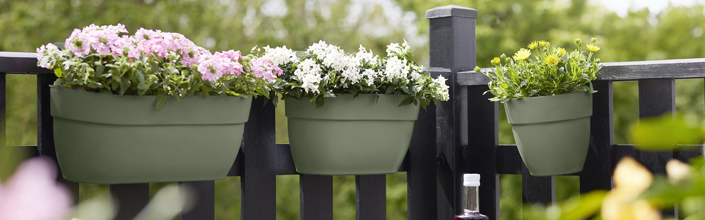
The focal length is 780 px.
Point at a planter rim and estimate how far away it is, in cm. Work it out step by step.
Location: (145, 108)
Endpoints: (51, 105), (248, 111)
Span in the image = sqrt((248 - 51)**2 + (111 - 105)**2) = 197 px
Physical span ~ 44.3 cm
Distance from the camera = focal length * physical span / span in the image = 780 * 44.3 / 197 = 175.4 cm
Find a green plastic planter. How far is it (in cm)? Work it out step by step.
Location: (146, 137)
Endpoints: (54, 137), (242, 137)
Span in the image = 242 - 54 = 188 px
Physical span ~ 42.8 cm
Distance from the camera = focal length * physical span / span in the image = 780 * 42.8 / 188 = 177.6 cm
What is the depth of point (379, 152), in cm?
204.9
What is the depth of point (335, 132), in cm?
200.5
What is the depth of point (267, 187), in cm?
211.4
